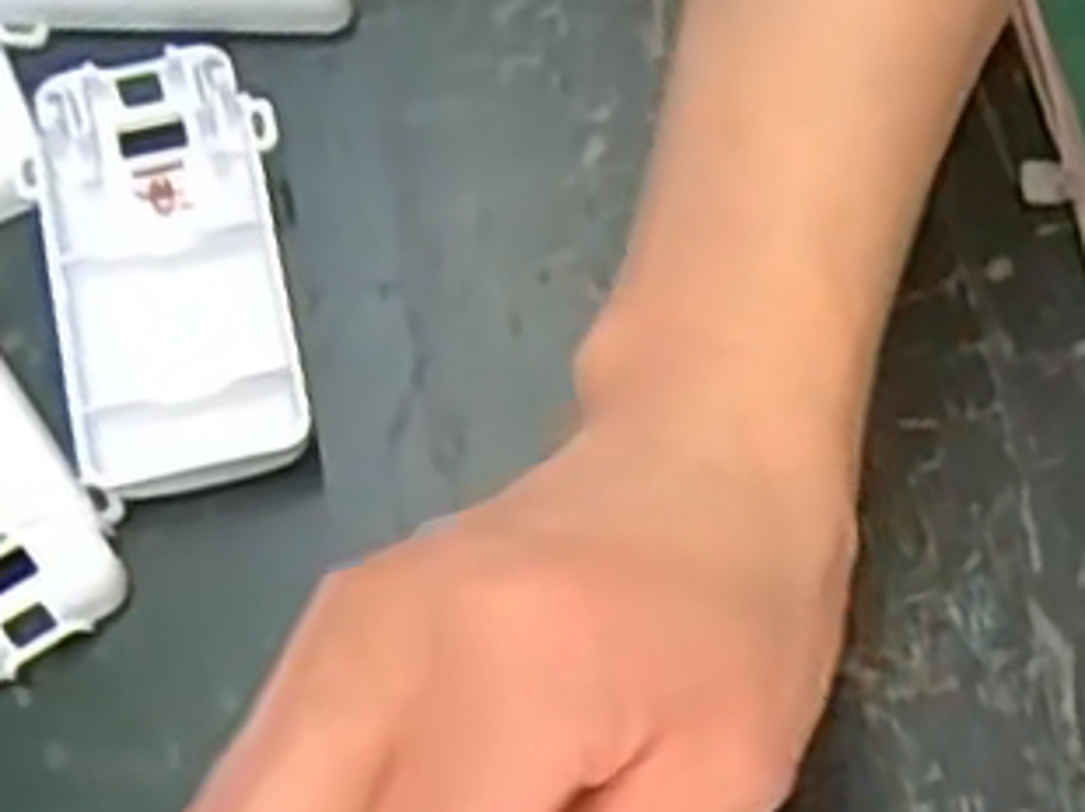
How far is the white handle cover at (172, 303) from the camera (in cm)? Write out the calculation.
Edges: (138, 60), (201, 493)
True span ≈ 8.7 cm
Apparent span = sqrt((201 - 138)^2 + (493 - 60)^2) = 438 px
Focal length ≈ 1970 px
Depth = focal length * true span / apparent span = 1970 * 8.7 / 438 = 39.1 cm
